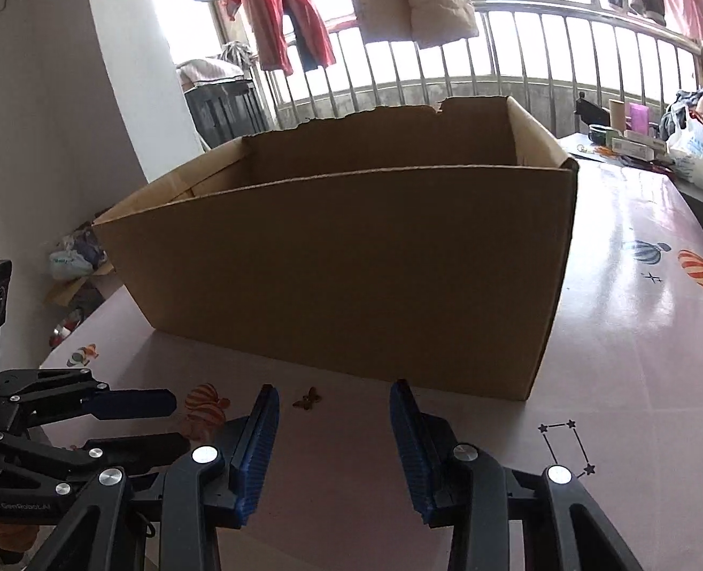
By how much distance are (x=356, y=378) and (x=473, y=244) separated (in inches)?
4.20

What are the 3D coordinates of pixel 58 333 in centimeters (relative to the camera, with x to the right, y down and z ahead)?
(-99.6, 13.9, 78.2)

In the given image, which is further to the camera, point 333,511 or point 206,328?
point 206,328

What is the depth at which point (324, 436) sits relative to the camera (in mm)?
151

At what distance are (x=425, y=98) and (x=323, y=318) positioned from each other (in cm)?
195.3

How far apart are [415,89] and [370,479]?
2.020 metres

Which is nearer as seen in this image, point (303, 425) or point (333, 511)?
point (333, 511)

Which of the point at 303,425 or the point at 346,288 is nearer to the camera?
the point at 346,288

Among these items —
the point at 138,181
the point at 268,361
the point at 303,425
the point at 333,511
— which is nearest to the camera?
the point at 333,511

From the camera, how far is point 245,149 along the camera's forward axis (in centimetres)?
35.3

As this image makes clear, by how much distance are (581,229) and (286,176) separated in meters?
0.314

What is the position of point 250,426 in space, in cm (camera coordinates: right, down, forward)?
(-2.8, 4.0, 8.4)

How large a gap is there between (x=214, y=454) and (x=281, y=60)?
64.18 inches

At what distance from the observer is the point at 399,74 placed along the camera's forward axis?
1640 millimetres

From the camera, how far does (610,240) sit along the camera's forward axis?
22.8 centimetres

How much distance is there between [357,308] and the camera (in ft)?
0.459

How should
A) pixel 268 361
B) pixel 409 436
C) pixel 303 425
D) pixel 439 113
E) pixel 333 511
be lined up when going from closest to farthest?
pixel 409 436, pixel 333 511, pixel 303 425, pixel 268 361, pixel 439 113

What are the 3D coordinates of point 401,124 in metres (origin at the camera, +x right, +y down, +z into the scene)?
(0.048, -0.152, 0.281)

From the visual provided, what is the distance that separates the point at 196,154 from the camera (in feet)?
3.501

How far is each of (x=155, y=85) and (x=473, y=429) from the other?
1.266 m

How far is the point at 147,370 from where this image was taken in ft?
0.722

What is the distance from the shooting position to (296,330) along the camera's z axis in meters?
0.169

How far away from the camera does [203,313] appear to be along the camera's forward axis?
0.653 feet
